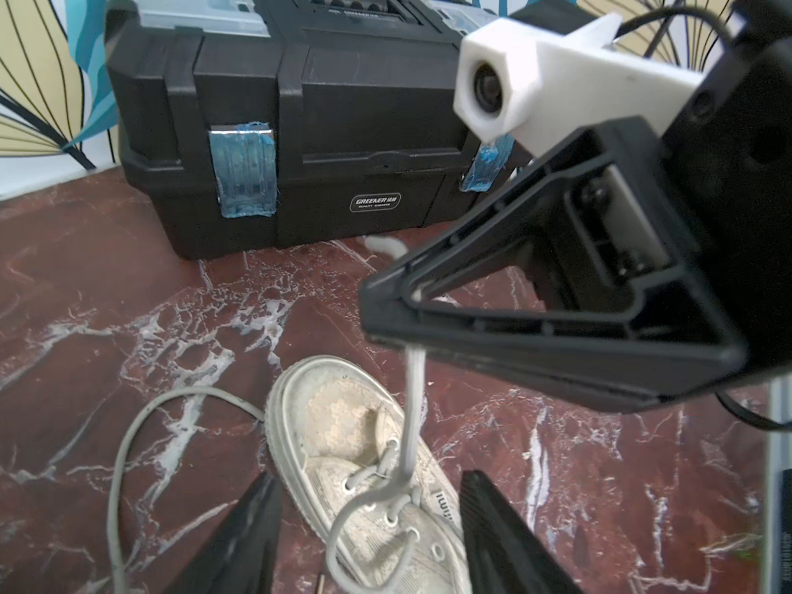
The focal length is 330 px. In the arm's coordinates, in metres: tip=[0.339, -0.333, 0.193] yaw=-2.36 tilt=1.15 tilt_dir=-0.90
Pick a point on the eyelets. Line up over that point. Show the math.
Eyelets: pixel (388, 514)
Where the gripper would land: (315, 535)
Error right in the image: about 0.040 m
Error up in the image: about 0.008 m
Image right, in the arm's axes = (cos(yaw), sin(yaw)) = (cos(-2.36), sin(-2.36)) = (-0.710, -0.704)
Image up, in the arm's axes = (-sin(yaw), cos(yaw)) = (0.704, -0.710)
Move = error right * image right + error up * image up = 0.040 * (-0.710, -0.704) + 0.008 * (0.704, -0.710) = (-0.023, -0.034) m
Goal = tip + move = (0.339, -0.333) + (-0.023, -0.034) = (0.316, -0.367) m
Distance to move = sqrt((-0.023)^2 + (-0.034)^2) = 0.041 m
Already lined up (within 0.02 m)? 0.041 >= 0.02, so no
